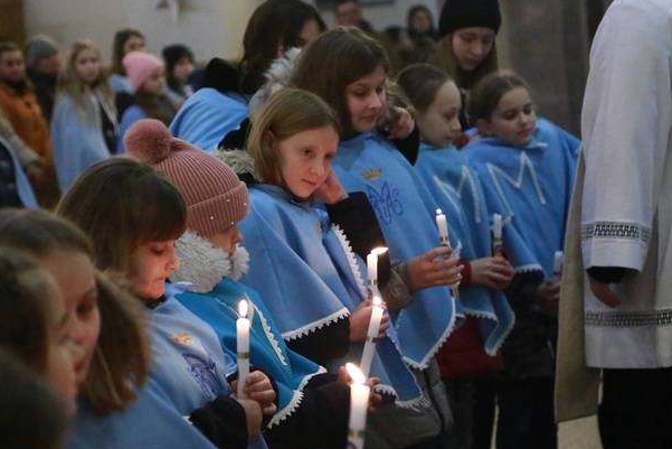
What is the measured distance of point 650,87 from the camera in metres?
3.25

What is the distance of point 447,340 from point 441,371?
11 centimetres

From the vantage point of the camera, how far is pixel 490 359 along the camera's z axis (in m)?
3.95

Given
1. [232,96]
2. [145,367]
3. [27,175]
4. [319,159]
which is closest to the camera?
[145,367]

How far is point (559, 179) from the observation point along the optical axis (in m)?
4.56

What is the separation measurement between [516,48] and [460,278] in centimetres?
431

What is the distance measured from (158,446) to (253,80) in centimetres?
220

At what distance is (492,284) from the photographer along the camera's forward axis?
3.98m

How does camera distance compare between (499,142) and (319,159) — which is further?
(499,142)

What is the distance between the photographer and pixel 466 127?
4926 mm

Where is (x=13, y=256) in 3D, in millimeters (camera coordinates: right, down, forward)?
(-367, 37, 1355)

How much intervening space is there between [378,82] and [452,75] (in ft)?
4.99

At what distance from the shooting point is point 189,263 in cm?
246

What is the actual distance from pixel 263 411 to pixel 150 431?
1.19 ft

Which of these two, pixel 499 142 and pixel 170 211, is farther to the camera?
pixel 499 142

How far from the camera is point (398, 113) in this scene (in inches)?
144

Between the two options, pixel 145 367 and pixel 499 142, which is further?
pixel 499 142

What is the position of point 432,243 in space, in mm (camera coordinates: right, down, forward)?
(295, 58, 3637)

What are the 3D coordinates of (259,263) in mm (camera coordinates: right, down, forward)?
(-186, 96, 2913)

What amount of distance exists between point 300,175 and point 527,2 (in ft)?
15.8

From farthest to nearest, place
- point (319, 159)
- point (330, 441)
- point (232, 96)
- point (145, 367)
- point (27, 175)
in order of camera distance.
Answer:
point (27, 175)
point (232, 96)
point (319, 159)
point (330, 441)
point (145, 367)

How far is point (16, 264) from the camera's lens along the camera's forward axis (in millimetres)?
1333

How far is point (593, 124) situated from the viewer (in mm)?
3417
